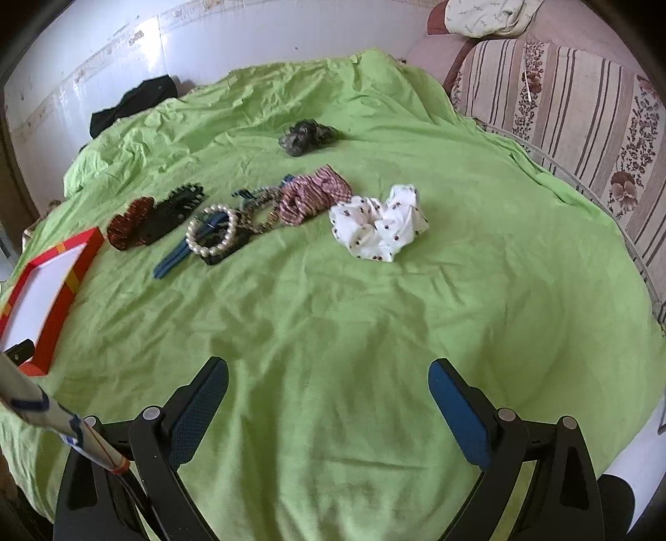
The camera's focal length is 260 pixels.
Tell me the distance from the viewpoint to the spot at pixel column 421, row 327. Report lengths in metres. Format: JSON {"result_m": 0.165}
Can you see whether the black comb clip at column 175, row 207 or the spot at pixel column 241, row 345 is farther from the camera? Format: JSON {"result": "black comb clip at column 175, row 207"}
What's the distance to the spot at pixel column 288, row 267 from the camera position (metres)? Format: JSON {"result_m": 0.219}
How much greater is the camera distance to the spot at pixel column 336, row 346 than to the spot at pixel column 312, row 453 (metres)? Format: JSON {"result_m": 0.047}
